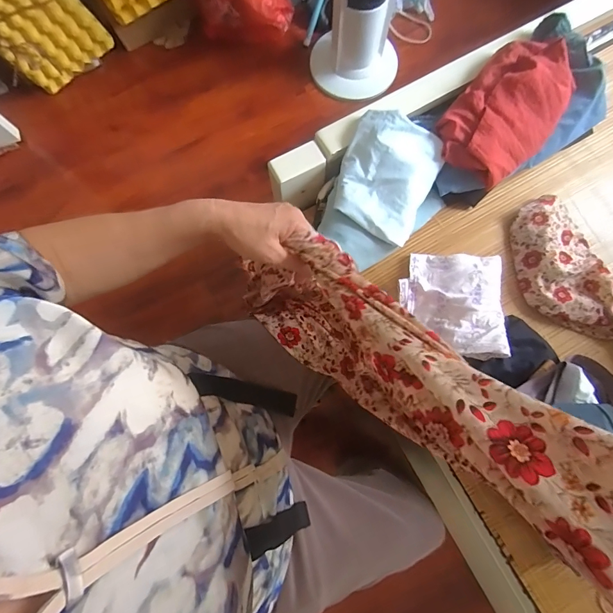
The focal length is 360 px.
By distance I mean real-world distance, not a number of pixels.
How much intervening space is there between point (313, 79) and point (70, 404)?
51.54 inches

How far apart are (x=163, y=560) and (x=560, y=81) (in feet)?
2.813

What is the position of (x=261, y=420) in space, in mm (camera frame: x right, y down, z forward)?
(-54, 138, 430)

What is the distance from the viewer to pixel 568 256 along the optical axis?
63.5cm

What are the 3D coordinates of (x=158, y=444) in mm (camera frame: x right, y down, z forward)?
(-111, 104, 268)

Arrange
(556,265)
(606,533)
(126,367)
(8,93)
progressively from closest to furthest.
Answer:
(606,533)
(126,367)
(556,265)
(8,93)

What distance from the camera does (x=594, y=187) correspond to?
2.308 ft

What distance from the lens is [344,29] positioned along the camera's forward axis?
3.447ft

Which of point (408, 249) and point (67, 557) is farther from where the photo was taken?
point (408, 249)

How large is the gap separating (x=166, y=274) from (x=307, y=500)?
776mm

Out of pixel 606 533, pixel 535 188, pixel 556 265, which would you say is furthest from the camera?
pixel 535 188

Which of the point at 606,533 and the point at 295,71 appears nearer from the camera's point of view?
the point at 606,533

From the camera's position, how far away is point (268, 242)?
367 millimetres

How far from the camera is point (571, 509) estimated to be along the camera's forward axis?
18.2 cm

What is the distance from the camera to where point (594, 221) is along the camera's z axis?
2.279 feet

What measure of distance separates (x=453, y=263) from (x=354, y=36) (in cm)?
86.3

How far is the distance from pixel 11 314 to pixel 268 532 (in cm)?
30.3

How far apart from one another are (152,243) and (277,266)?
0.432 ft

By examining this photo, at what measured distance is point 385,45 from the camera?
1.215 meters

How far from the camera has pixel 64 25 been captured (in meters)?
1.070

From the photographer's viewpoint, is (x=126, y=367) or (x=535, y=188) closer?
(x=126, y=367)

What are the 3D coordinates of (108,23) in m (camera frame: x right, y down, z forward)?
(-0.634, -0.908, 1.143)

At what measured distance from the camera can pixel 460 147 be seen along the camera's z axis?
0.609 meters
